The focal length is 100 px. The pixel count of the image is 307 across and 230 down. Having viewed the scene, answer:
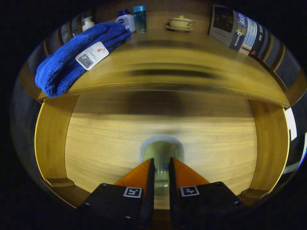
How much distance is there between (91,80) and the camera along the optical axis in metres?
0.102

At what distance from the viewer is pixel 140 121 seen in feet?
0.686

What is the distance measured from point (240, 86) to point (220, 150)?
15.1cm

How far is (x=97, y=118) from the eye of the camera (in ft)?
0.721

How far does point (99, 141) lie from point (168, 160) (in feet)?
0.502

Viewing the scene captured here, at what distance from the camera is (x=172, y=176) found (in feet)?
0.284

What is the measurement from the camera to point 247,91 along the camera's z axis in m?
0.080

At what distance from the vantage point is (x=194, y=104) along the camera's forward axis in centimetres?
21.8

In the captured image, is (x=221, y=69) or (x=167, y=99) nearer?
(x=221, y=69)

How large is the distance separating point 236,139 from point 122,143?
9.64 inches

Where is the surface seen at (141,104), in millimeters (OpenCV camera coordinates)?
(-27, -25, 226)

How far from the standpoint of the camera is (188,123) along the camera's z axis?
0.655 ft

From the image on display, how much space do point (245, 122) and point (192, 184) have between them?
23.5 cm

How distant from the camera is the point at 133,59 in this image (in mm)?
113

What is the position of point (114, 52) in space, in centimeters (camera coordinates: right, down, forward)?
(-6.6, -11.9, 13.3)

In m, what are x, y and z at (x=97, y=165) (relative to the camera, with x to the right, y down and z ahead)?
(-0.121, 0.120, 0.173)

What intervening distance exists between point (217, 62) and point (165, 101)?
0.468ft

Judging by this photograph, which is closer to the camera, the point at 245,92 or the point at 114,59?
the point at 245,92

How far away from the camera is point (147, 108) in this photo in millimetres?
221

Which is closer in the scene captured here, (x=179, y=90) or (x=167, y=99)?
(x=179, y=90)

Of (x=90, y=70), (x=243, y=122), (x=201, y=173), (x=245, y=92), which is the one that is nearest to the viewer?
(x=245, y=92)

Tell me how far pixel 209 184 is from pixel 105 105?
25.6 cm

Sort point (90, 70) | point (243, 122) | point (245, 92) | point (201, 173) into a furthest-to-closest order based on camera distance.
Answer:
point (243, 122)
point (201, 173)
point (90, 70)
point (245, 92)
